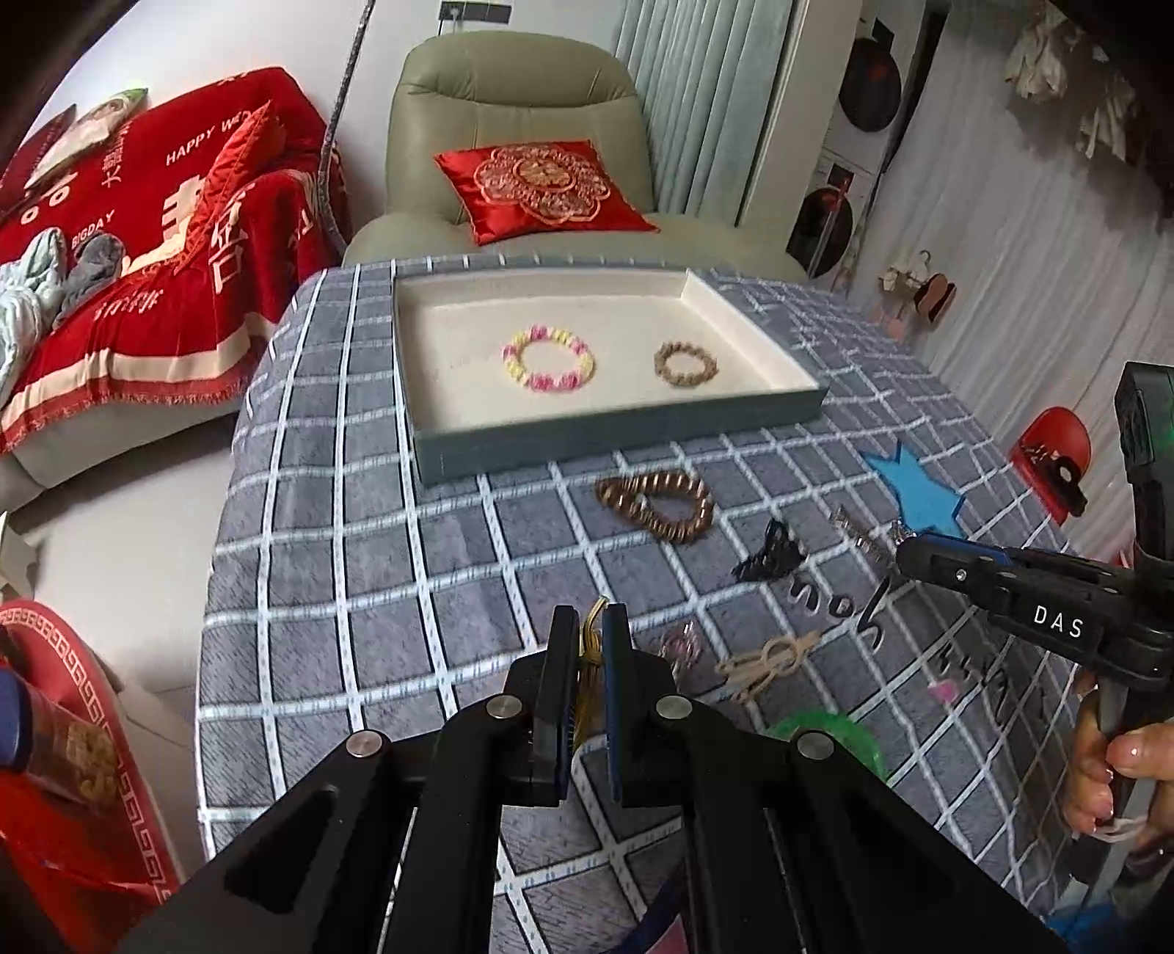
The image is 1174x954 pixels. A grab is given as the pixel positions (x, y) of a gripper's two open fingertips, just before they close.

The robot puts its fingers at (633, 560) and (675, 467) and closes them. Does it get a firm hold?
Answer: Yes

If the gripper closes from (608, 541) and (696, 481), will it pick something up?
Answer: Yes

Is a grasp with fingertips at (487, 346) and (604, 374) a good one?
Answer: Yes

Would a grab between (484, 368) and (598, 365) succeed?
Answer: No

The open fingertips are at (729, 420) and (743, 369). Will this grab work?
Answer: No

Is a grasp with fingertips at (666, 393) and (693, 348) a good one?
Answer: Yes

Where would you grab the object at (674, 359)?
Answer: [[652, 347], [713, 392]]

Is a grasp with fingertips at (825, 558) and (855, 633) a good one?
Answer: No

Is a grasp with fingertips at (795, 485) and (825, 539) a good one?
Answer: No

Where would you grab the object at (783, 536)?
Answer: [[755, 525], [784, 587]]

